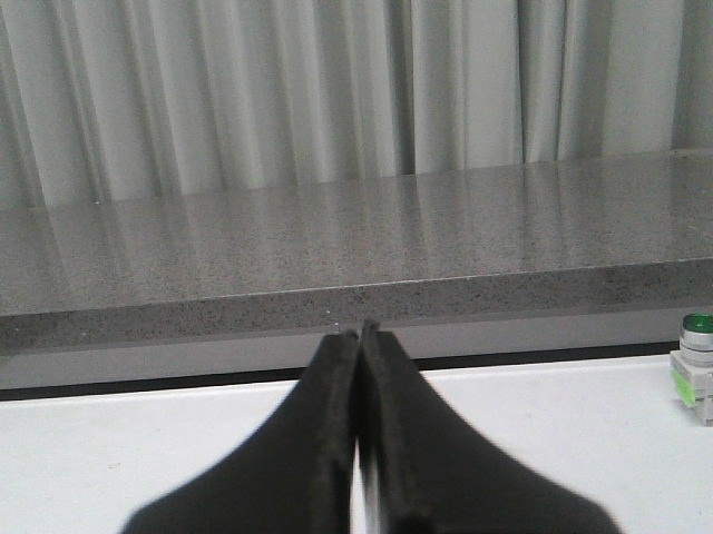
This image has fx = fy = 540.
What's the camera depth reading for the point at [577, 346], in cm?
54.2 centimeters.
What's the camera depth reading for the point at [428, 155], in cm?
114.2 centimeters.
What's the camera depth reading for the point at [340, 90], in cm?
113.1 centimeters.
What's the camera depth reading for the point at [457, 253], in cm?
58.6 centimeters.
What's the camera depth reading for the point at [640, 235], in cm?
57.1 centimeters.
What's the camera depth reading for the point at [186, 345], in cm?
55.1 centimeters.
